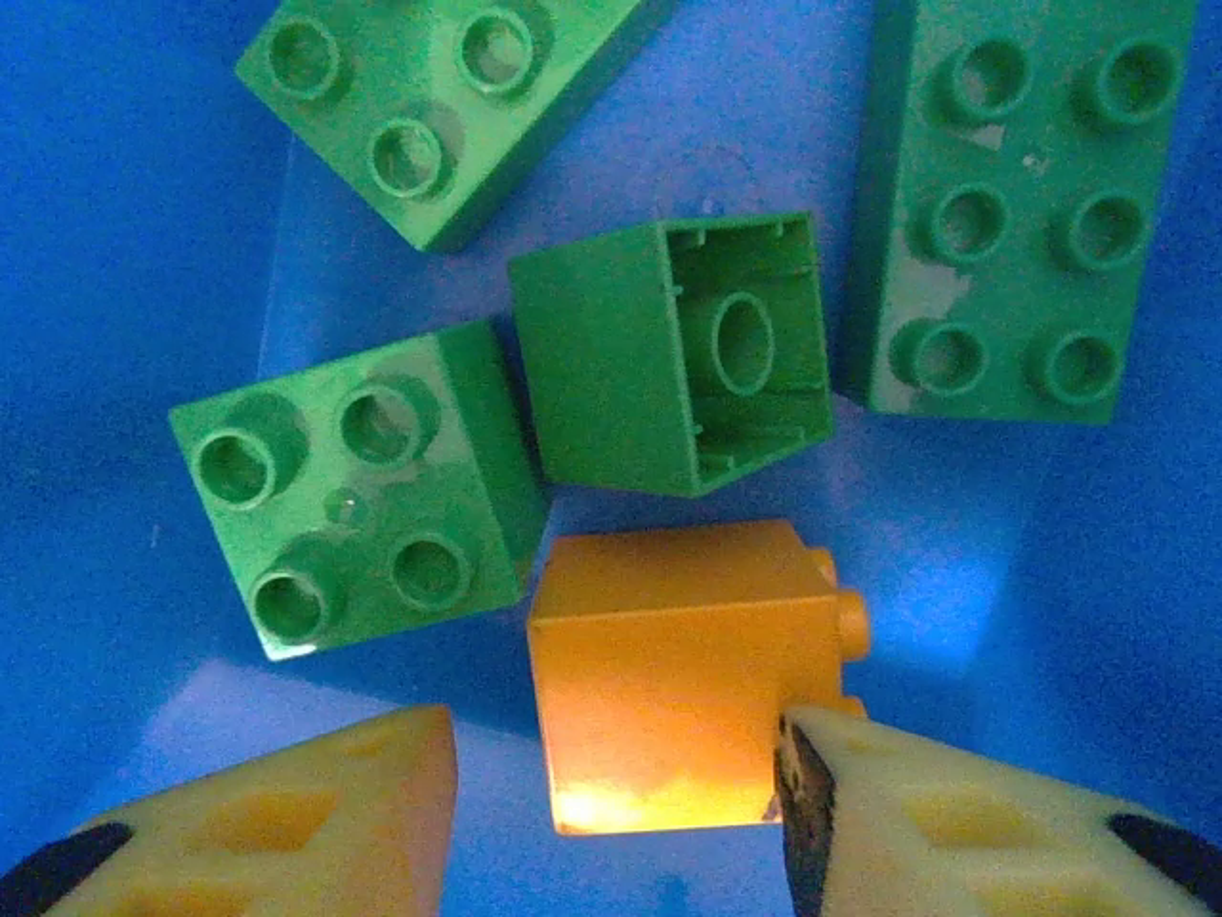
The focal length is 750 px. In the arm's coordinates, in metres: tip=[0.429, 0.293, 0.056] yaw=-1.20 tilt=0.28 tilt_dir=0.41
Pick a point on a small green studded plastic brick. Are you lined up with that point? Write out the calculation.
Small green studded plastic brick: at (367, 482)
Where the gripper would land: (614, 731)
Offset right in the image: about -0.027 m
Offset up in the image: about 0.034 m
Image right, in the arm's axes = (cos(yaw), sin(yaw)) = (cos(-1.20), sin(-1.20)) = (0.362, -0.932)
Image up, in the arm's axes = (-sin(yaw), cos(yaw)) = (0.932, 0.362)
Move = offset right * image right + offset up * image up = -0.027 * (0.362, -0.932) + 0.034 * (0.932, 0.362) = (0.022, 0.037) m
New position = tip + move = (0.429, 0.293) + (0.022, 0.037) = (0.451, 0.330) m
Length of the move = sqrt(0.022^2 + 0.037^2) = 0.043 m
Lined up (within 0.02 m)? 0.043 >= 0.02, so no
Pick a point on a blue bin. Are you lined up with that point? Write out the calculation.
Blue bin: at (188, 258)
Where the gripper would land: (614, 731)
Offset right in the image: about -0.061 m
Offset up in the image: about 0.061 m
Image right, in the arm's axes = (cos(yaw), sin(yaw)) = (cos(-1.20), sin(-1.20)) = (0.362, -0.932)
Image up, in the arm's axes = (-sin(yaw), cos(yaw)) = (0.932, 0.362)
Move = offset right * image right + offset up * image up = -0.061 * (0.362, -0.932) + 0.061 * (0.932, 0.362) = (0.035, 0.079) m
New position = tip + move = (0.429, 0.293) + (0.035, 0.079) = (0.464, 0.372) m
Length of the move = sqrt(0.035^2 + 0.079^2) = 0.086 m
Lined up (within 0.02 m)? 0.086 >= 0.02, so no
